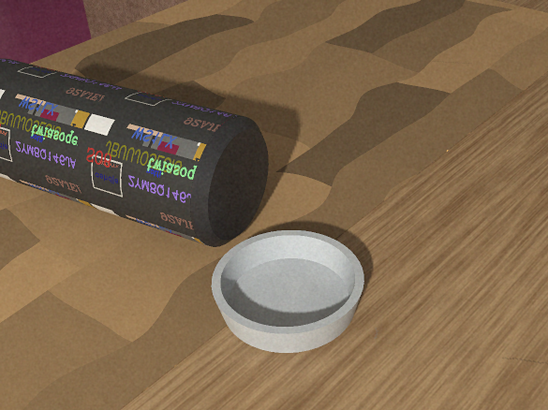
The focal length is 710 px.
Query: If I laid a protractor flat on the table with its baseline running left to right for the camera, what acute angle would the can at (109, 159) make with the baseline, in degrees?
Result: 29
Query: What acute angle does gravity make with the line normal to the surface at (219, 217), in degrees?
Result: 90
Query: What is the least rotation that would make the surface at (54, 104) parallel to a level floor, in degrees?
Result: 26
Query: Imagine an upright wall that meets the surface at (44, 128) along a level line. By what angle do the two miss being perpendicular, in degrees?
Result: 49
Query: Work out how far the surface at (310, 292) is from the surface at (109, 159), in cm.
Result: 9.2
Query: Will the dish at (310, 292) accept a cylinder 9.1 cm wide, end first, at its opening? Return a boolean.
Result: false
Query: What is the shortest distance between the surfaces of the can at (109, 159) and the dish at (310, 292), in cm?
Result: 0.8
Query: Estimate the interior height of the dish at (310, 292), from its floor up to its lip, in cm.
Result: 1.0
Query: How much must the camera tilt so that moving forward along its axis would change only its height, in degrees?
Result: 53
